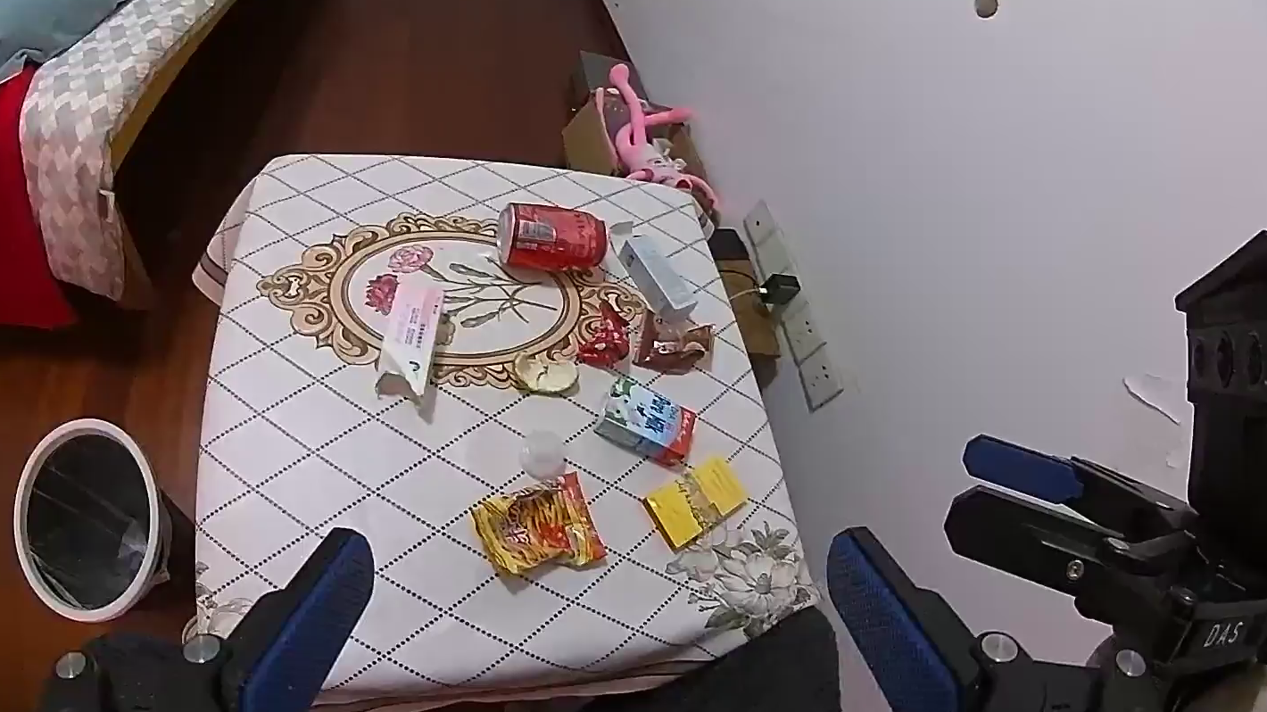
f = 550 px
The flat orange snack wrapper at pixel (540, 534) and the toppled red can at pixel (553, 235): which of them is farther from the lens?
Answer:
the toppled red can
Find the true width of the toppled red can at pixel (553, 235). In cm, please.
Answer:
7.2cm
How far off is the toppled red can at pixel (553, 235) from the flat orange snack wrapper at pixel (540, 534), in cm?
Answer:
28.9cm
